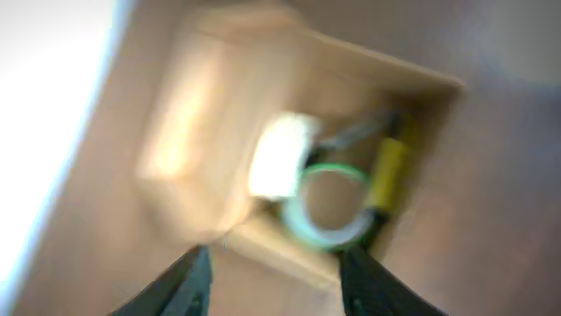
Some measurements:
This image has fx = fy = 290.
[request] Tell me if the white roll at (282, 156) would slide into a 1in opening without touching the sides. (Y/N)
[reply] N.
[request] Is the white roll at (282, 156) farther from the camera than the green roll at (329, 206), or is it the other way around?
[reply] The green roll.
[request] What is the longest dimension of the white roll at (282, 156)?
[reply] Roughly 3.7in.
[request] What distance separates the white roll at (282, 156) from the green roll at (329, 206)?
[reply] Roughly 3.8in.
